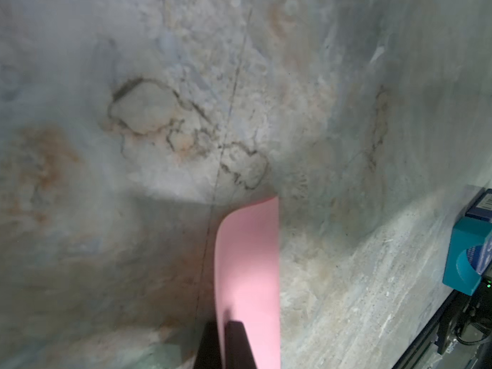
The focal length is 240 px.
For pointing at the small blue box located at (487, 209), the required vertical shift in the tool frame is down.
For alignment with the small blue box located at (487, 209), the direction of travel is right.
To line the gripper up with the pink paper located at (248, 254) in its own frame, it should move 1.0 centimetres right and 2.5 centimetres up.
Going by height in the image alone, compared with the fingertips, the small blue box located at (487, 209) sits higher.
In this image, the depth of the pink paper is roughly 9.7 centimetres.
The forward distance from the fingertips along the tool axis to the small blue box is 15.6 centimetres.
